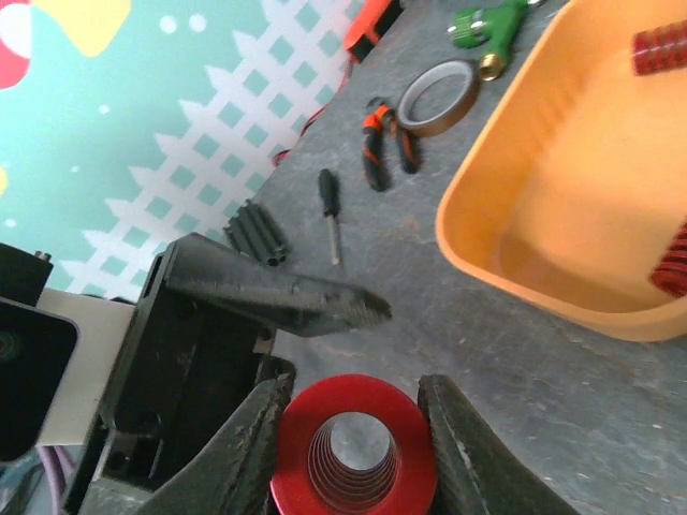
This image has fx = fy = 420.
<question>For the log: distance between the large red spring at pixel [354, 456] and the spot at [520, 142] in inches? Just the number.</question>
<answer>10.6</answer>
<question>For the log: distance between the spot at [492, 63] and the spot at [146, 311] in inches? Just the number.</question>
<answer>14.8</answer>
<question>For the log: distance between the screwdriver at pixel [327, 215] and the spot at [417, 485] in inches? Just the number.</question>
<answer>16.0</answer>
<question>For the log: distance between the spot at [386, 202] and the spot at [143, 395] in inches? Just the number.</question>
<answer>12.8</answer>
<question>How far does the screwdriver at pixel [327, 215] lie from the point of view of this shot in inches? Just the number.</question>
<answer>18.6</answer>
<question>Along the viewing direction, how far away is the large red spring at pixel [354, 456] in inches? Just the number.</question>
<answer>12.6</answer>
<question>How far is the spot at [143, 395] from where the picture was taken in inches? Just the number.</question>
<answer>5.5</answer>
